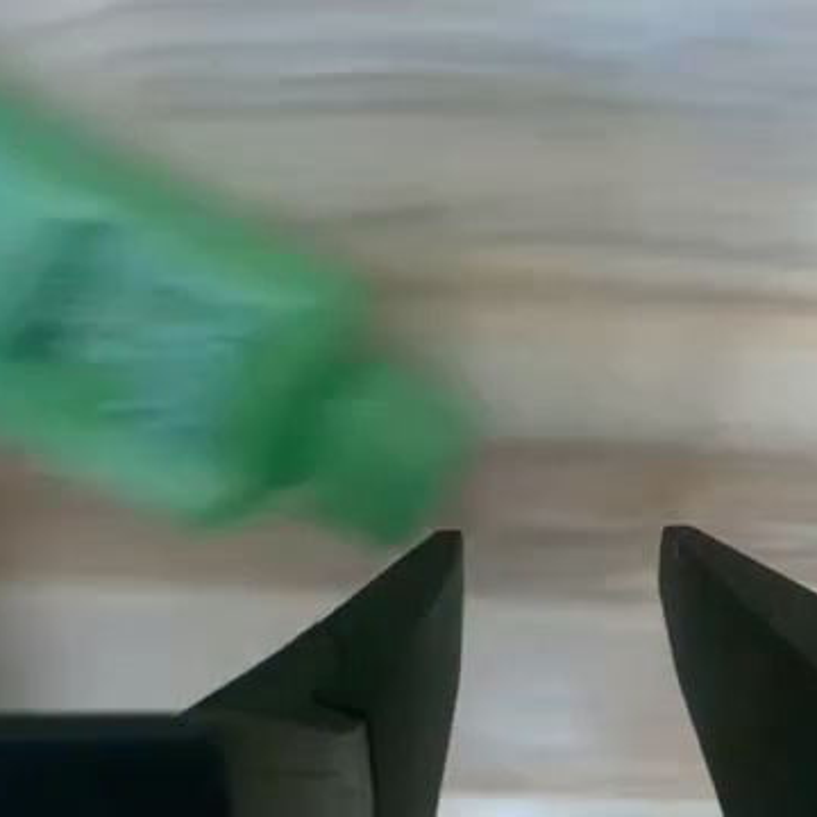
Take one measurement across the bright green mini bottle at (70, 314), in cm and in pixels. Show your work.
Real span ≈ 4.7 cm
Edges: (5, 438), (149, 167)
Apparent span = √((149 − 5)² + (438 − 167)²) = 307 px
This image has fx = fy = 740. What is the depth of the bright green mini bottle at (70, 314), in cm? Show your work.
Depth = focal length × real span ÷ apparent span = 740 × 4.7 ÷ 307 = 11.3 cm
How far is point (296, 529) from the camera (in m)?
0.126
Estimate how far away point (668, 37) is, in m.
0.095
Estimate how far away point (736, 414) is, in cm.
11.6
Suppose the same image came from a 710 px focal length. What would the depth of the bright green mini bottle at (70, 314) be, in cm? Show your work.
Depth = focal length × real span ÷ apparent span = 710 × 4.7 ÷ 307 = 10.9 cm
